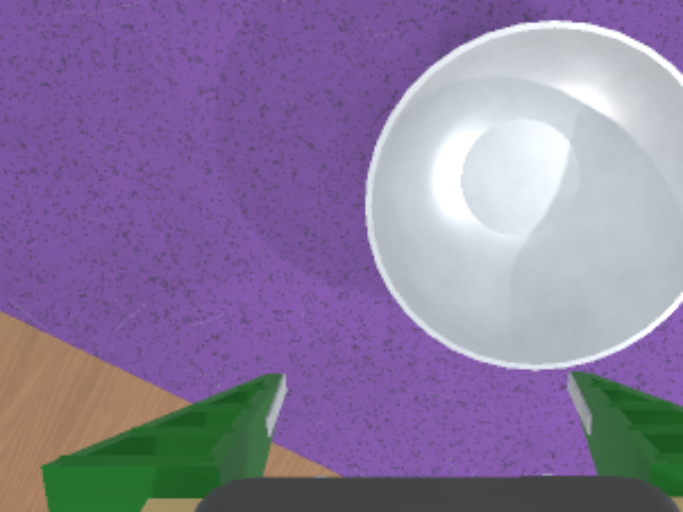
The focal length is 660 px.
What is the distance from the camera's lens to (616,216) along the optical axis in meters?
0.354

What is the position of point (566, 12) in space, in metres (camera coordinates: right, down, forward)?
(0.120, -0.131, 0.336)

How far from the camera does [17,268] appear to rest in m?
0.411

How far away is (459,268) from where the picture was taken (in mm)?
367

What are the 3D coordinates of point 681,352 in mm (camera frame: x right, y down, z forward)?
(208, 59, 392)

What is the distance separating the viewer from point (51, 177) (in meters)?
0.391

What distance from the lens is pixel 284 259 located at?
1.295ft

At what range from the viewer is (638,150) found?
335 millimetres

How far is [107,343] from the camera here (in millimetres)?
422

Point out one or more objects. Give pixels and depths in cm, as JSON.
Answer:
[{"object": "bowl", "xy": [545, 195], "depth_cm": 36.5}]

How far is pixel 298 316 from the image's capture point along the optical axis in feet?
1.330
